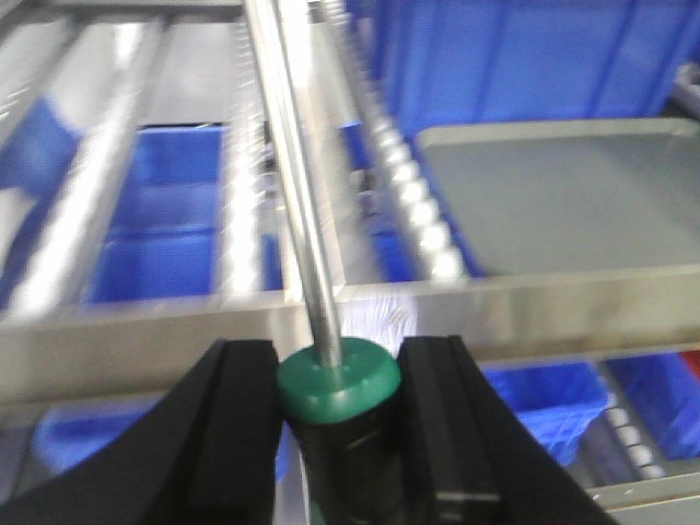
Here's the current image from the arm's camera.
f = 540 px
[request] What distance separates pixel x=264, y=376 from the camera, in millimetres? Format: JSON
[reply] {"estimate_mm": 100}
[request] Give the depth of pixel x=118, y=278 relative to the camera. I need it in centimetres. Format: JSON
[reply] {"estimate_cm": 101.8}
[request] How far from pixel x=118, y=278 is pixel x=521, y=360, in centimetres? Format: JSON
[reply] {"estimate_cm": 81.1}
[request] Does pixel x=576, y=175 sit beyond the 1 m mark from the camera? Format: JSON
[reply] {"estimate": false}
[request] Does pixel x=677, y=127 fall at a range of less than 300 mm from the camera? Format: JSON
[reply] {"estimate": false}
